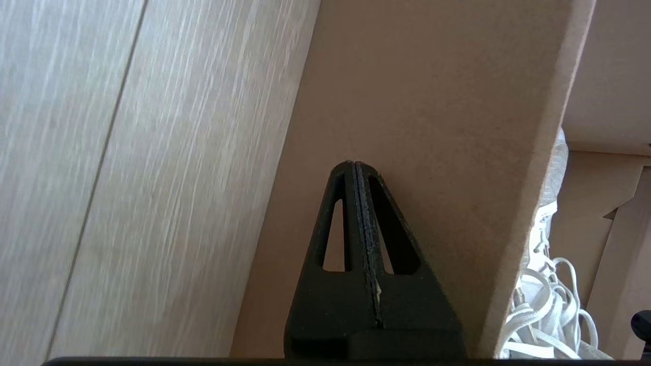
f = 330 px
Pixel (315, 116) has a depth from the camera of 170 mm.
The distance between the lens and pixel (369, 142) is 135 mm.
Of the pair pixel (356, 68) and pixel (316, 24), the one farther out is pixel (316, 24).
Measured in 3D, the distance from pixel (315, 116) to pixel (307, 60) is 38 mm.
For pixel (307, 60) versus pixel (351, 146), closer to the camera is pixel (351, 146).
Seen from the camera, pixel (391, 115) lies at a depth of 127 mm.
